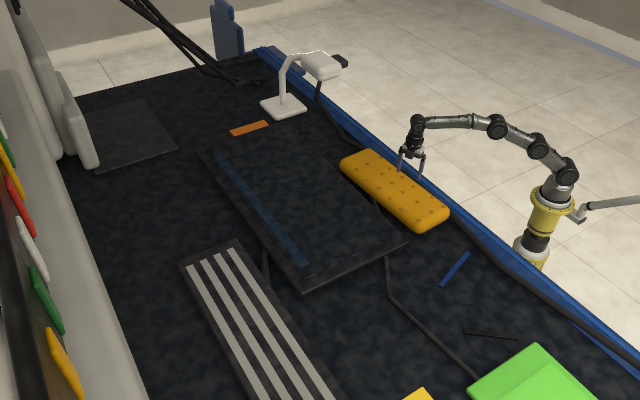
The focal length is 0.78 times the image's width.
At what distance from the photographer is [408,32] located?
5422mm

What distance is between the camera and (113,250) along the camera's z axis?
6.489ft

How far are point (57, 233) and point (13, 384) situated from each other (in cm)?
75.7

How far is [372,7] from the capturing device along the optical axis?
19.466 ft

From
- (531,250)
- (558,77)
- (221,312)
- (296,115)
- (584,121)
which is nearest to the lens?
(221,312)

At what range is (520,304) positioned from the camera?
5.951 feet

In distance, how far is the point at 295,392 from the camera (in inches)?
59.99

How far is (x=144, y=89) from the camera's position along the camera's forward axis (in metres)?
2.91

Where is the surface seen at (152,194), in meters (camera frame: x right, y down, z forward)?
(-0.739, -0.024, 2.228)

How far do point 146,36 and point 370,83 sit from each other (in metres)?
2.28

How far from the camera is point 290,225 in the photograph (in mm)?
2017

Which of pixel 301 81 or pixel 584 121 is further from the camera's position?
pixel 584 121

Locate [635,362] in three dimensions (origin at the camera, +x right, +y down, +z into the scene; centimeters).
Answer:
(101.0, 52.0, 161.6)

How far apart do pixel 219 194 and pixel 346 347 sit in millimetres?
929

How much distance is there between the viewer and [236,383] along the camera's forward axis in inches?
61.90

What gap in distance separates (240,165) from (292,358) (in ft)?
3.27

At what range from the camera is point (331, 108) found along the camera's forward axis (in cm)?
275.7

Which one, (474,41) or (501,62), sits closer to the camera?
(501,62)

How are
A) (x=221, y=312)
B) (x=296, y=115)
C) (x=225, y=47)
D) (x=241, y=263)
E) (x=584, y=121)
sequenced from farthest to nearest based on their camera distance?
(x=584, y=121)
(x=225, y=47)
(x=296, y=115)
(x=241, y=263)
(x=221, y=312)

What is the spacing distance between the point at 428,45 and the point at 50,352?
200.14 inches

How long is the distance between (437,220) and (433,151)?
72.95 inches

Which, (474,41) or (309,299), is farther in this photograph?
(474,41)

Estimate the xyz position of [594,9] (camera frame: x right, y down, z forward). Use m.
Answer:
(2.825, -1.960, 5.194)
